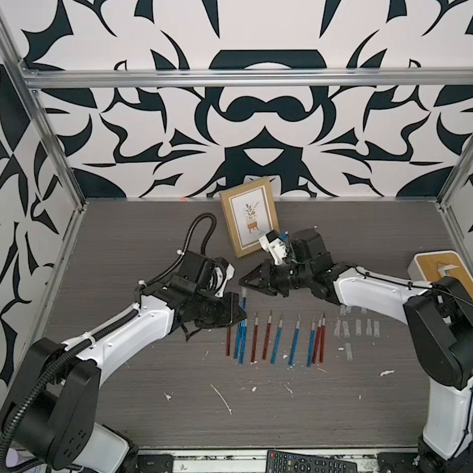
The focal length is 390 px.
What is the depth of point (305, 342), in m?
0.94
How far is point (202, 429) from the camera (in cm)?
81.2
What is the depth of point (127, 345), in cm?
52.3
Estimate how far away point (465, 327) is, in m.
0.54
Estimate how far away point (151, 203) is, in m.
1.25
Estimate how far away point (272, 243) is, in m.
0.88
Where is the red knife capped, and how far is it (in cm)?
(265, 349), 92.2 cm
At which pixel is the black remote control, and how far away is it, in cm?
(283, 464), 76.1 cm
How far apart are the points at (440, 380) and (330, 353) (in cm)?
39.5
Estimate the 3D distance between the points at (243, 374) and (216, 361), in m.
0.07
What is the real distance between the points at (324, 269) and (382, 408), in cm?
34.5
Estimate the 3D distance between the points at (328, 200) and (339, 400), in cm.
64.2
